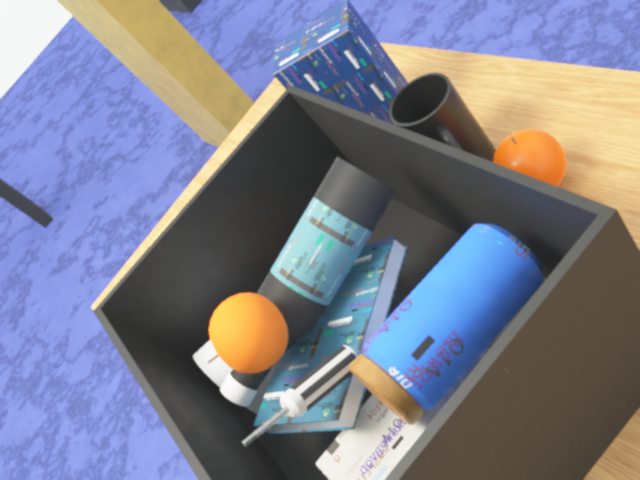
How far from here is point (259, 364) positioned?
57.0 centimetres

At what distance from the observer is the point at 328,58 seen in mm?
770

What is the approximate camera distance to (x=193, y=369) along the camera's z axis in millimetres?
790

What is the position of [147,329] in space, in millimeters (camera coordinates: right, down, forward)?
(-177, 92, 745)

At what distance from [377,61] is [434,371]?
15.90 inches

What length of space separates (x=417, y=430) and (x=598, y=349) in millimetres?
148

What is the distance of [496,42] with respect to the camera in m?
2.00

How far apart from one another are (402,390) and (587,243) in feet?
0.53

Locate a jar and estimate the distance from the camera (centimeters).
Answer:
(448, 321), 50.9 centimeters

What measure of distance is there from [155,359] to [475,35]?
1666 millimetres

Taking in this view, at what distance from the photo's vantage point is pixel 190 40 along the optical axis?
2.10 metres

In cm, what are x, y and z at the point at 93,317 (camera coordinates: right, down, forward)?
(-76.3, 26.1, 244.0)

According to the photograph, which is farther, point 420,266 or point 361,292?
point 420,266

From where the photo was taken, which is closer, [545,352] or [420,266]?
[545,352]

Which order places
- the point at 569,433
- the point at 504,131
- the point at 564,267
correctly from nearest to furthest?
the point at 564,267 → the point at 569,433 → the point at 504,131

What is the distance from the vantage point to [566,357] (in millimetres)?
453

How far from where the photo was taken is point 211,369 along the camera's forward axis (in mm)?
687

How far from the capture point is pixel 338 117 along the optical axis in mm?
676
